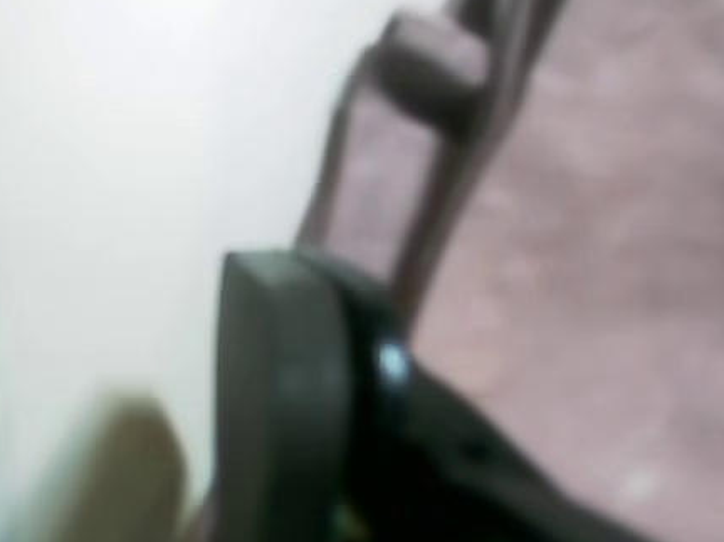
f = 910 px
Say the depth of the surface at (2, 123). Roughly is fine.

13 cm

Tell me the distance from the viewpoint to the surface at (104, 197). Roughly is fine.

14 cm

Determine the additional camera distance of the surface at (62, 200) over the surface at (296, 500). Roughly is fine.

5 cm

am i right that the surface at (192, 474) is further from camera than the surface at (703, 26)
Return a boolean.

false

